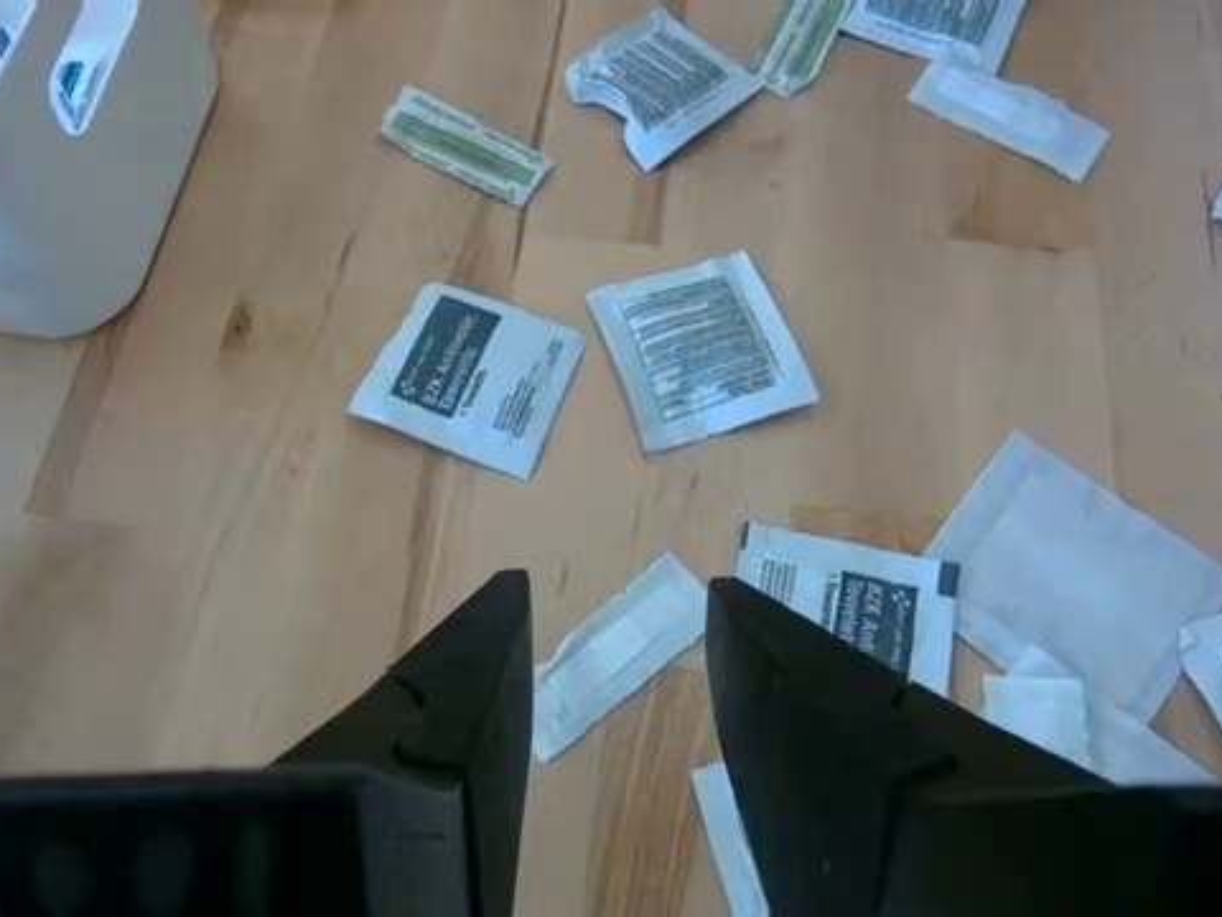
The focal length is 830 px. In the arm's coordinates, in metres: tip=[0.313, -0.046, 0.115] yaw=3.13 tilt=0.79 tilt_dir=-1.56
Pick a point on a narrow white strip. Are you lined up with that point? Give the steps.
Narrow white strip: at (612, 653)
Going straight down, the gripper lands at: (602, 726)
Gap right in the image ~ 0.003 m
Gap up in the image ~ 0.018 m
Image right, in the arm's axes = (cos(yaw), sin(yaw)) = (cos(3.13), sin(3.13)) = (-1.000, 0.012)
Image up, in the arm's axes = (-sin(yaw), cos(yaw)) = (-0.012, -1.000)
Move = gap right * image right + gap up * image up = 0.003 * (-1.000, 0.012) + 0.018 * (-0.012, -1.000) = (-0.003, -0.018) m
New position = tip + move = (0.313, -0.046) + (-0.003, -0.018) = (0.310, -0.064) m
Distance to move = sqrt((-0.003)**2 + (-0.018)**2) = 0.018 m
Lined up (within 0.02 m)? 0.018 < 0.02, so yes
